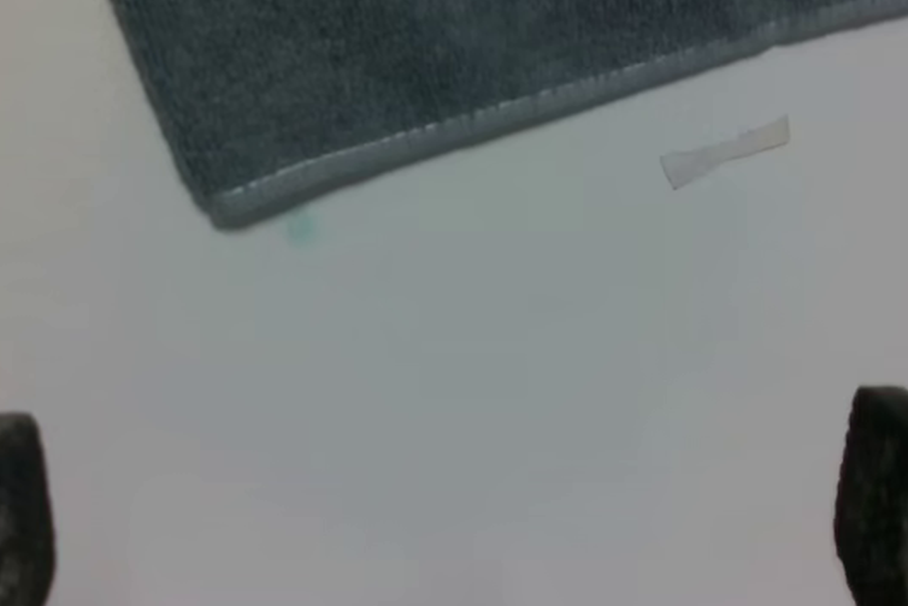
The left/right displacement of the small white tape strip at (683, 168) relative to the tool tip is 7.7 cm right.
The remaining forward travel before the fingers are even with the small white tape strip at (683, 168) is 17.5 cm.
